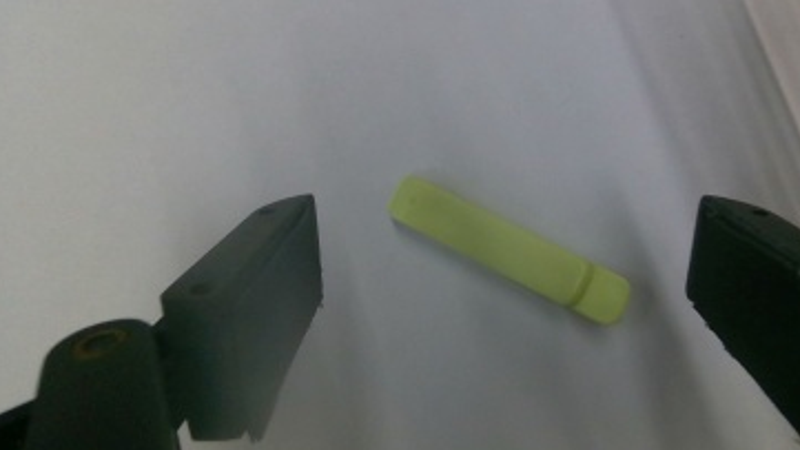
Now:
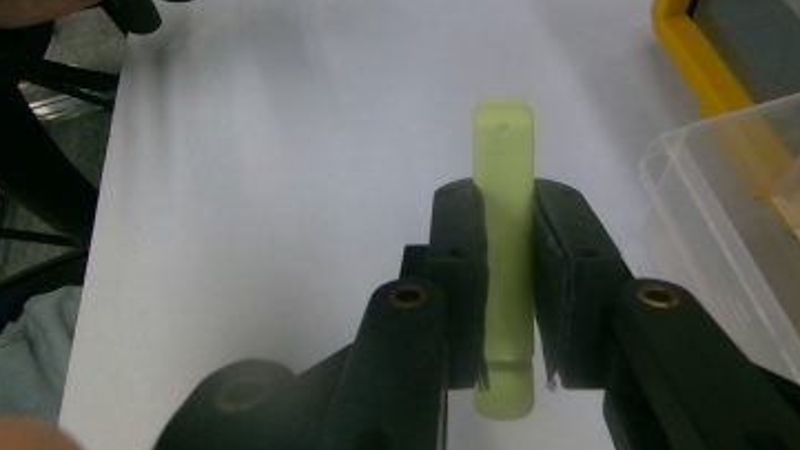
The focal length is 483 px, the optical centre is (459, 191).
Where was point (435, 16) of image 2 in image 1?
out of view
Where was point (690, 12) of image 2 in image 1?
out of view
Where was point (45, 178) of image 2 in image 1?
out of view
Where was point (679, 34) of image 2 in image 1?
out of view
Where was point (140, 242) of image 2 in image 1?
out of view
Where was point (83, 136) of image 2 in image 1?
out of view
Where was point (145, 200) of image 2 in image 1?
out of view
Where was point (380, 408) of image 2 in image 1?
on the gripper
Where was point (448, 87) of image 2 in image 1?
out of view
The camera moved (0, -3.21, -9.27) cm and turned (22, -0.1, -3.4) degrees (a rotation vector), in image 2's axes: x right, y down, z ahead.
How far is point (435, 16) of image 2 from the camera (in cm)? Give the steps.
Match in image 1: out of view, so can't triangulate
Depth by eye ≈ 34.2 cm
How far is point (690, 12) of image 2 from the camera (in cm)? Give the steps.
Match in image 1: out of view, so can't triangulate
Depth by eye ≈ 28.3 cm
